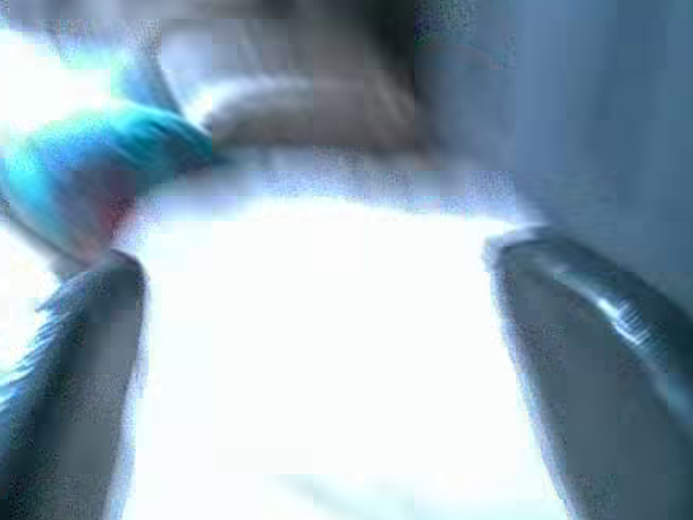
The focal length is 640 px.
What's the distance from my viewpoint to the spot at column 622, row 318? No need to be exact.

0.07 meters.

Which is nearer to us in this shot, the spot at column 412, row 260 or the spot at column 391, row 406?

The spot at column 391, row 406.

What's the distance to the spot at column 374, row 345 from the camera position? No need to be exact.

0.35 meters.

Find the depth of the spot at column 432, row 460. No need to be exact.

0.27 meters.

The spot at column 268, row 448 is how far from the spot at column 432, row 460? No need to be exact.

0.07 meters.

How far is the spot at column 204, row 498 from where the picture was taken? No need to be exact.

0.27 meters.

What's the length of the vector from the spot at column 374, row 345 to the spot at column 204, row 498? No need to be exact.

0.12 meters.

